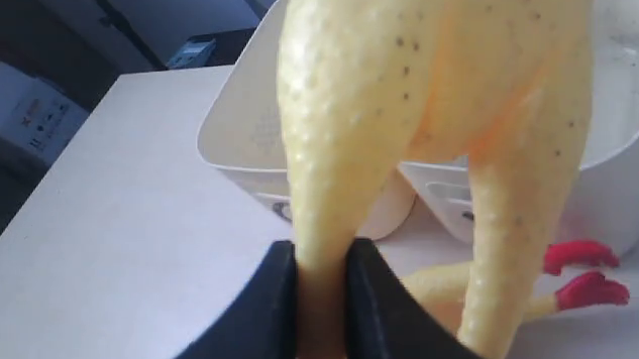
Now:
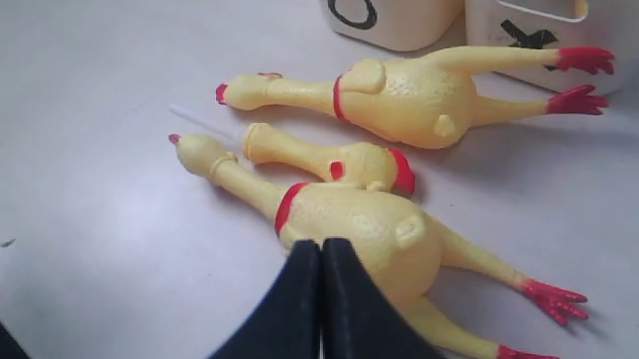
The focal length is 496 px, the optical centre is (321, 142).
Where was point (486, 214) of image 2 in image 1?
out of view
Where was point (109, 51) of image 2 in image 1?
[83, 316]
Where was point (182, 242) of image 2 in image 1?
out of view
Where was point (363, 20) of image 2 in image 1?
hidden
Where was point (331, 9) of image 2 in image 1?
[282, 216]
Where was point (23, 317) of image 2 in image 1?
out of view
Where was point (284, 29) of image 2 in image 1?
[247, 239]
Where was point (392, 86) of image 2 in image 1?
hidden
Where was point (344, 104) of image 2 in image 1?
out of view
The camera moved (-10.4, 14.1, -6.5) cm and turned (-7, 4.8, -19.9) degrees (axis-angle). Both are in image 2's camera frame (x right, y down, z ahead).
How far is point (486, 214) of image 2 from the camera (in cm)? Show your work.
In image 1: out of view, so can't triangulate
Depth by eye ≈ 41.3 cm
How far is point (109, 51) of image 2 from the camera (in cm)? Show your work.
In image 1: (83, 316)
Lens distortion: small
Corrected for the turn = (83, 316) rotated by (7, -4.8, 19.9) degrees = (0, 159)
Shift in x = 0 - 109 = -109 px
Pixels from centre = 0 - 321 = -321 px
Depth = (focal length * move right - pixels from centre * move ahead) / shift = (496 * (-10.4) - (-321) * (-6.5)) / (-109) = (-5158.4 - 2086.5) / (-109) = -7244.9 / (-109) = 66.5 cm
